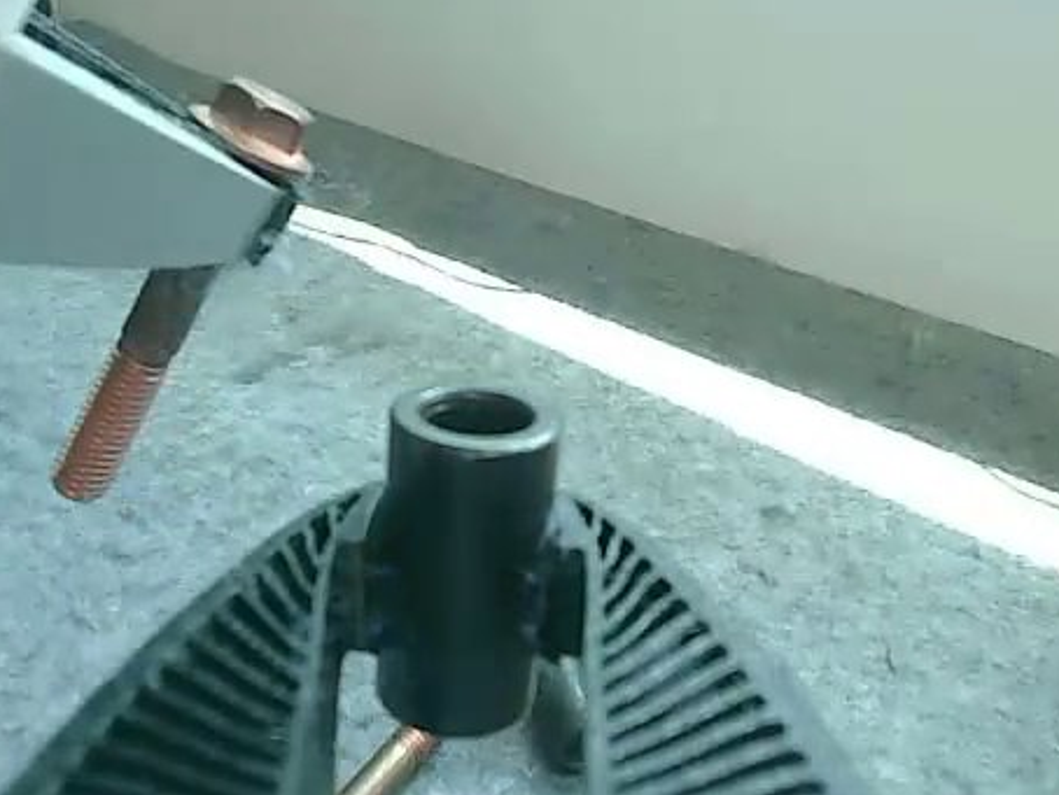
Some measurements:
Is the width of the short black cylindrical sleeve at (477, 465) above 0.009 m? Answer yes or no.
yes
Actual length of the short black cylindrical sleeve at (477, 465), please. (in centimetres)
3.8 cm
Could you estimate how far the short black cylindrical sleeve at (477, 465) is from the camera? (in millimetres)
105 mm
